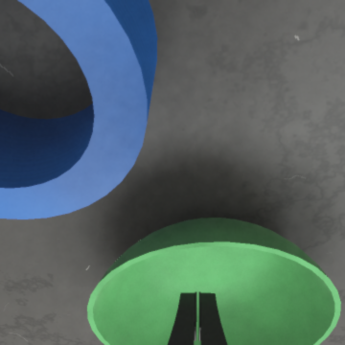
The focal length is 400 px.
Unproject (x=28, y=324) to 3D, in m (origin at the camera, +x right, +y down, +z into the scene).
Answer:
(-0.112, 0.118, 0.315)

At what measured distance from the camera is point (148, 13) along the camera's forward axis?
14.6 centimetres

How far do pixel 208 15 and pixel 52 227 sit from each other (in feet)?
0.502

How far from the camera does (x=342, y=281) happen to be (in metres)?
0.266

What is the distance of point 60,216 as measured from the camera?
0.234 meters

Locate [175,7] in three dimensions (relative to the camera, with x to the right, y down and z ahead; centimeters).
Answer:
(0.1, -6.4, 15.4)

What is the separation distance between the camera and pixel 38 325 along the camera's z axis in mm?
316

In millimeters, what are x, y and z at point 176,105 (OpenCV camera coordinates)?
(2, -31, 182)

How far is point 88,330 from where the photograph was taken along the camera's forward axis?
1.045 feet

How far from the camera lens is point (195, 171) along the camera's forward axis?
0.680 feet

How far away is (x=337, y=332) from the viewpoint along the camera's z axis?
1.017 feet

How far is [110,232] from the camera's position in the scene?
0.792 ft

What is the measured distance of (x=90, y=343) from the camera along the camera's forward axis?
33.3 cm
